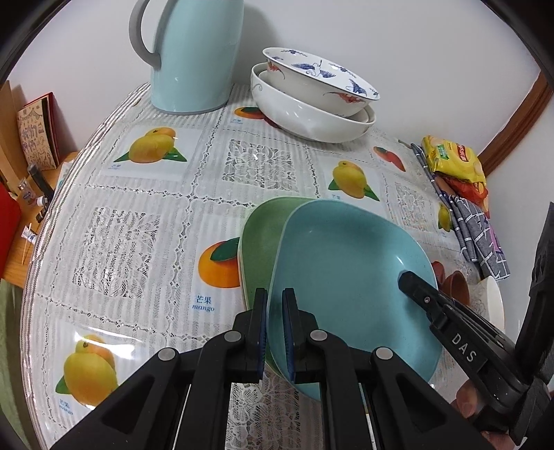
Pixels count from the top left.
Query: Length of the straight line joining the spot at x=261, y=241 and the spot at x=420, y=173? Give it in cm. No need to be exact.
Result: It comes to 43 cm.
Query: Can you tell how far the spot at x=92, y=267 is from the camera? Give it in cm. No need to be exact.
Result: The depth is 13 cm.
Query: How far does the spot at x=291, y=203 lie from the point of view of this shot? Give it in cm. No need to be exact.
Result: Somewhere near 16 cm.
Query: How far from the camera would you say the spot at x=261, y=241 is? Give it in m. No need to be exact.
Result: Depth: 0.14 m.
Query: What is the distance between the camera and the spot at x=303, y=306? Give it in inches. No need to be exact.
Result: The depth is 5 in.
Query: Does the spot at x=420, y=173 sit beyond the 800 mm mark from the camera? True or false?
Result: false
